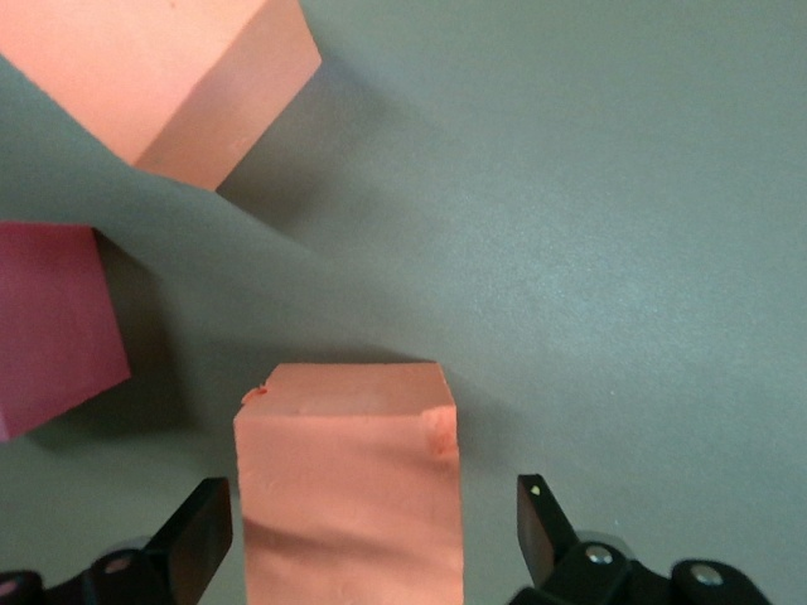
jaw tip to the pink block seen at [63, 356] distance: 0.109 metres
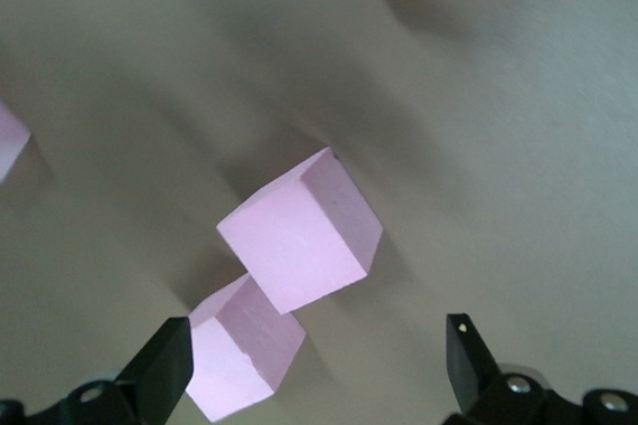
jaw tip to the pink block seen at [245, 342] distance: 0.124 metres
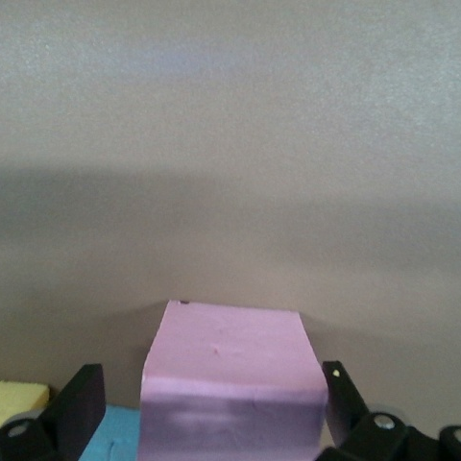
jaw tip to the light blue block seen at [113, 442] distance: 0.053 metres
